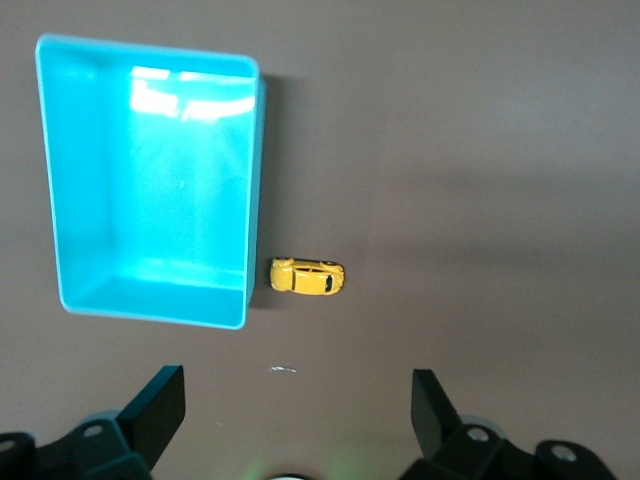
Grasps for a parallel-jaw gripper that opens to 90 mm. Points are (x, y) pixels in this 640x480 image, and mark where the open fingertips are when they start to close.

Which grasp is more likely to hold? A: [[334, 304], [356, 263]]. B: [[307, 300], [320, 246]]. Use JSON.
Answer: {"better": "B", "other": "slips"}

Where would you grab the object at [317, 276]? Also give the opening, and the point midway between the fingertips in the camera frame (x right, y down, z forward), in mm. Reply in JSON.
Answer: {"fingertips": [[299, 248], [310, 298]], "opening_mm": 79, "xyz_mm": [-26, 43, 569]}

